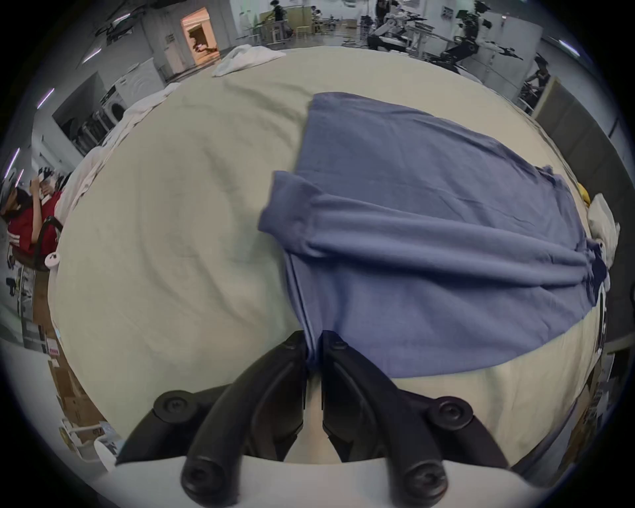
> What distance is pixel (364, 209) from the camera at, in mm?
Roughly 127 millimeters.
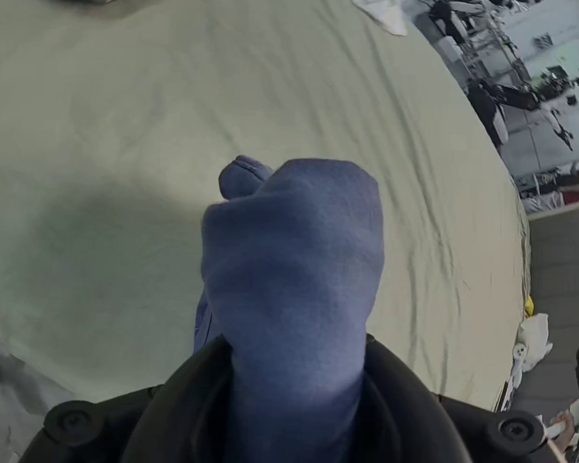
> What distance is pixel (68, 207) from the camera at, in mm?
Roughly 155 millimeters.
